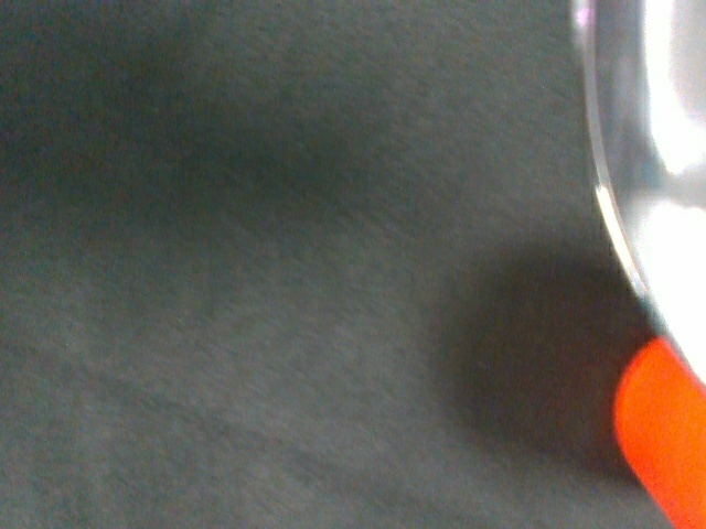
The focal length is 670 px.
need distance the surface at (423, 325) to the surface at (566, 53)
1: 3.8 inches
2: 1.8 inches
3: 0.9 inches
4: 0.4 inches
1: 3.8 inches

At what distance from the camera does the surface at (385, 21) appear?
1: 8.4 inches
2: 2.4 inches
3: 1.3 inches
4: 4.5 inches
1: 8.4 inches

How far back from the lens is the surface at (45, 470)?
1: 8.6 inches
2: 0.9 inches
3: 1.8 inches
4: 4.0 inches
1: 8.6 inches

What distance is the surface at (598, 305) from the camera at?
1: 8.4 inches
2: 4.6 inches
1: 8.4 inches

